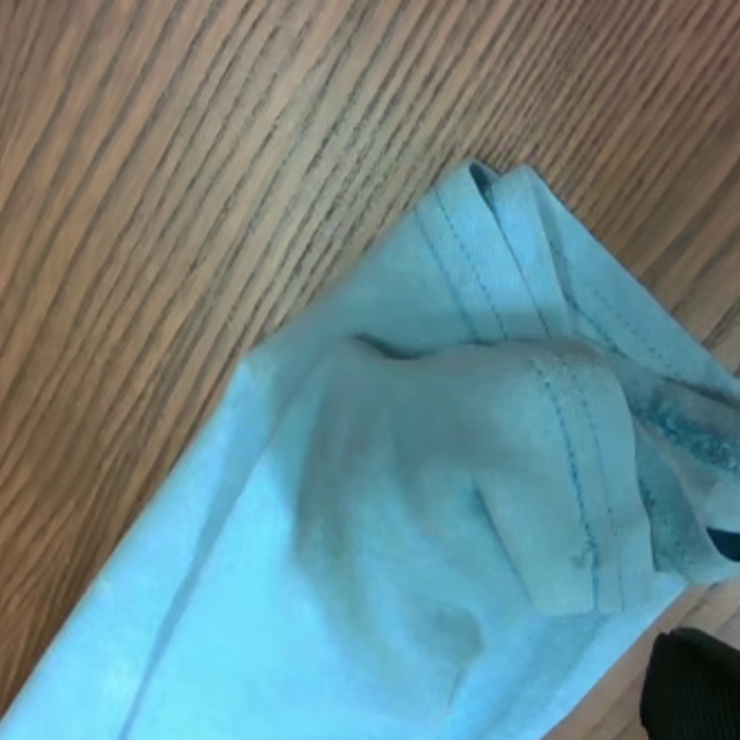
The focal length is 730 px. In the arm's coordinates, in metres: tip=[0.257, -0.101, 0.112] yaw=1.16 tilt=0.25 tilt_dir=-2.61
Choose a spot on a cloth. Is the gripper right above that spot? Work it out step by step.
Cloth: pixel (479, 461)
Going straight down, the gripper lands at: (376, 459)
Offset right in the image ~ 0.023 m
Offset up in the image ~ 0.002 m
Image right, in the arm's axes = (cos(yaw), sin(yaw)) = (cos(1.16), sin(1.16)) = (0.399, 0.917)
Image up, in the arm's axes = (-sin(yaw), cos(yaw)) = (-0.917, 0.399)
Move = offset right * image right + offset up * image up = 0.023 * (0.399, 0.917) + 0.002 * (-0.917, 0.399) = (0.007, 0.022) m
Target = tip + move = (0.257, -0.101) + (0.007, 0.022) = (0.264, -0.079) m
Length of the move = sqrt(0.007**2 + 0.022**2) = 0.023 m
Lined up (within 0.02 m)? 0.023 >= 0.02, so no
